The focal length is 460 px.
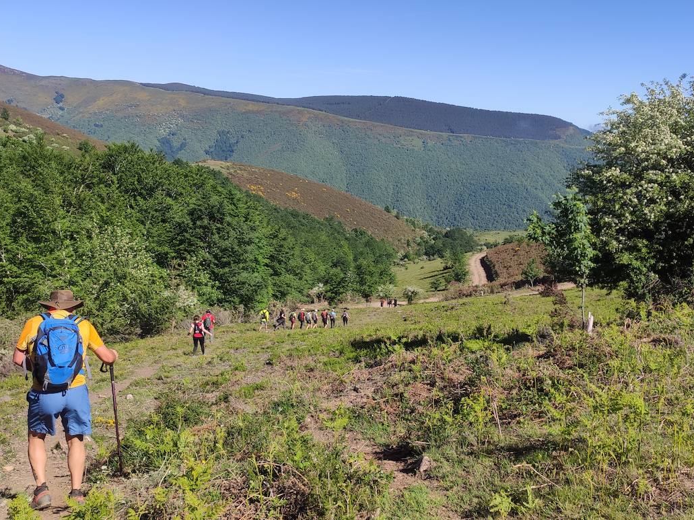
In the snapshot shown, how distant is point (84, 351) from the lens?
18.5ft

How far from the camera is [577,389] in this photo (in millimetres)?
6484

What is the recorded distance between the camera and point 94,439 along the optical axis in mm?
8728

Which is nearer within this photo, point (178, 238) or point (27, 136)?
point (178, 238)

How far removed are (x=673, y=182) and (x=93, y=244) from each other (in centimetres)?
3392

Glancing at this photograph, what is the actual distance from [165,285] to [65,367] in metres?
35.4

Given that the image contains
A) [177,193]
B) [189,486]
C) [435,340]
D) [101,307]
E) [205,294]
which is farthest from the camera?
[177,193]

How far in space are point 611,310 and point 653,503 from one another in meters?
25.9

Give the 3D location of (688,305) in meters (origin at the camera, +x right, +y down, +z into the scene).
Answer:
(9.21, 1.22, 11.69)

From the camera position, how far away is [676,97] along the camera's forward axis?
14918 mm

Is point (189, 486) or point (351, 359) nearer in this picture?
point (189, 486)

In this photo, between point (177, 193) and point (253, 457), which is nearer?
point (253, 457)

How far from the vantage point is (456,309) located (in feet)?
117

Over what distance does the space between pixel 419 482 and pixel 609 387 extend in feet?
10.7

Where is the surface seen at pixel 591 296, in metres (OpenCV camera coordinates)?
(20.57, 3.07, 37.15)

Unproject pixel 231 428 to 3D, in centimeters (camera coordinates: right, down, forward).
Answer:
(-188, 279, 774)

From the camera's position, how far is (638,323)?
9.74 metres

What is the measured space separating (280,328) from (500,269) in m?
56.8

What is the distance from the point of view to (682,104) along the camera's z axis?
579 inches

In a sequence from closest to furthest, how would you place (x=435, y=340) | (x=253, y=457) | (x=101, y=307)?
(x=253, y=457)
(x=435, y=340)
(x=101, y=307)

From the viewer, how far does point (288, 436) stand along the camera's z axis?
6172 mm

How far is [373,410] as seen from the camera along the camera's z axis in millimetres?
8321

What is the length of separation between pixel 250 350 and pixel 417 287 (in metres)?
58.5
